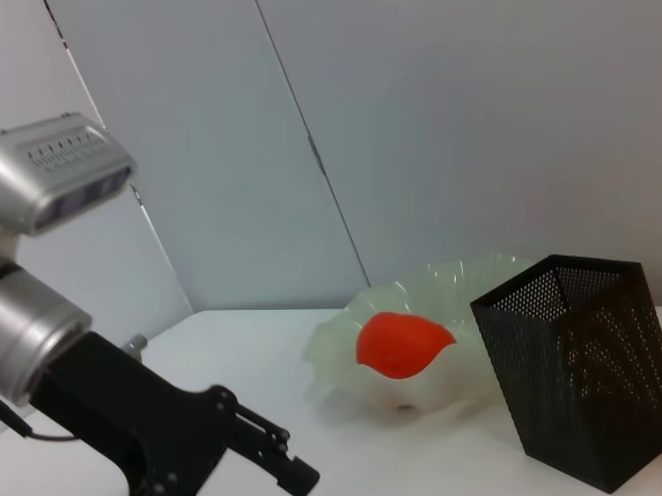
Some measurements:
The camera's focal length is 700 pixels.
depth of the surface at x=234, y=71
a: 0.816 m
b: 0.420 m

a: 0.816 m

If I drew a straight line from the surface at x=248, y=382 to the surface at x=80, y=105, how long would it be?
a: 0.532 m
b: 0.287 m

a: 0.532 m

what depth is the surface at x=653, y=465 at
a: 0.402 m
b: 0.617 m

a: 0.402 m

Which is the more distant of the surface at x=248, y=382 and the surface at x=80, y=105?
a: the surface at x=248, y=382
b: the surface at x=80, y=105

b: the surface at x=80, y=105

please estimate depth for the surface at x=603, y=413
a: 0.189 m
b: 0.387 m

b: 0.387 m

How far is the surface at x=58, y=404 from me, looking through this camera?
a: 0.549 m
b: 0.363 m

b: 0.363 m

